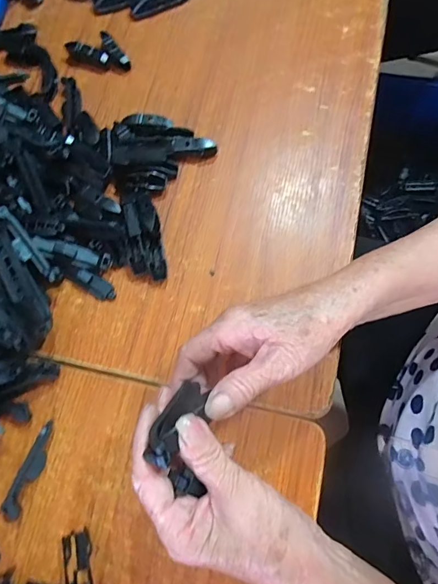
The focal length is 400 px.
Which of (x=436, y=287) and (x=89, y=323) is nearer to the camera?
(x=436, y=287)

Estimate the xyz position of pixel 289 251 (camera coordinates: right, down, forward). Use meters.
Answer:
(0.067, -0.039, 0.379)

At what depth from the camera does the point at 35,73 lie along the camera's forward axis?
437mm

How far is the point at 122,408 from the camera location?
0.346m

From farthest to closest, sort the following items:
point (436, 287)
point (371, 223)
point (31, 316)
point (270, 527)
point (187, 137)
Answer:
1. point (371, 223)
2. point (187, 137)
3. point (31, 316)
4. point (436, 287)
5. point (270, 527)

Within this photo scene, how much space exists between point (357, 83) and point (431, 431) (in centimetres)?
35.6

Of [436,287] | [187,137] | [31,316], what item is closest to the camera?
[436,287]

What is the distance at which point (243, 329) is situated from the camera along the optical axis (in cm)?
26.1

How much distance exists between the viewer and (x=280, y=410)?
0.339 m

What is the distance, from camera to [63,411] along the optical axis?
13.68 inches

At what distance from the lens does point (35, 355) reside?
0.358m

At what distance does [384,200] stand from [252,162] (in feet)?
1.772

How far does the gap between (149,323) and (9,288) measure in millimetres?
119

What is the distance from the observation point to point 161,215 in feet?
1.287

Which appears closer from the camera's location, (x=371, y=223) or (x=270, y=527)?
(x=270, y=527)

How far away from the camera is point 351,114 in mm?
420

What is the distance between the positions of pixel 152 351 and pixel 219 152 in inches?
8.28

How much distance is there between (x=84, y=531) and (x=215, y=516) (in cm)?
15.6

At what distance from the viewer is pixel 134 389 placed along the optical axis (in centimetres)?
34.9

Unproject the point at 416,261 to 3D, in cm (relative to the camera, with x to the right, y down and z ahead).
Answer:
(13.8, -2.1, 28.0)

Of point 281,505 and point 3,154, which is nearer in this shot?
point 281,505

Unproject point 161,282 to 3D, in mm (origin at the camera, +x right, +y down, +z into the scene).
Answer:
(-53, -9, 370)

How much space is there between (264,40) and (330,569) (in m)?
0.494
